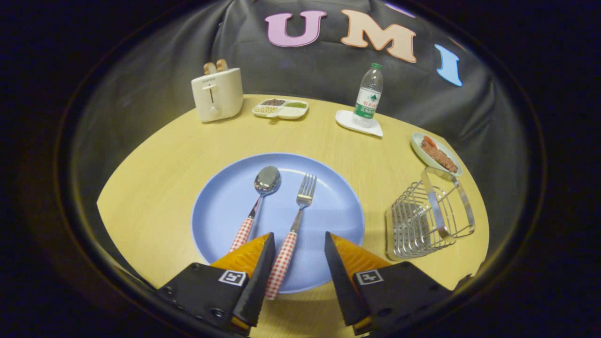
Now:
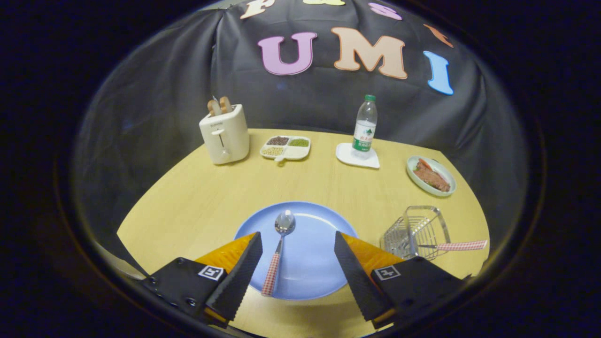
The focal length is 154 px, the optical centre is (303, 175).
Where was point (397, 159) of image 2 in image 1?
[401, 135]
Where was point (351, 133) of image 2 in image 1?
[353, 102]
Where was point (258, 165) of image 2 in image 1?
[248, 122]
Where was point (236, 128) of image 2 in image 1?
[230, 86]
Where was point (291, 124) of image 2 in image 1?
[291, 93]
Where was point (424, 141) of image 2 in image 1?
[428, 124]
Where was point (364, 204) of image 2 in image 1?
[366, 169]
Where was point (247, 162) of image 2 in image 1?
[236, 119]
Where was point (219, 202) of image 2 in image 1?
[198, 157]
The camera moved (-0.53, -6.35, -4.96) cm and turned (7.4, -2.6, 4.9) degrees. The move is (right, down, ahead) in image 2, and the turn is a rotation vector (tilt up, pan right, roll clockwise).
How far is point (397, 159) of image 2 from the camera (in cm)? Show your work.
Same point in image 1: (401, 135)
Lens distortion: too large to triangulate
Depth: about 46.5 cm
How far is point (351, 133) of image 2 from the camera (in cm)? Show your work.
Same point in image 1: (353, 102)
Lens distortion: too large to triangulate
Depth: about 67.3 cm
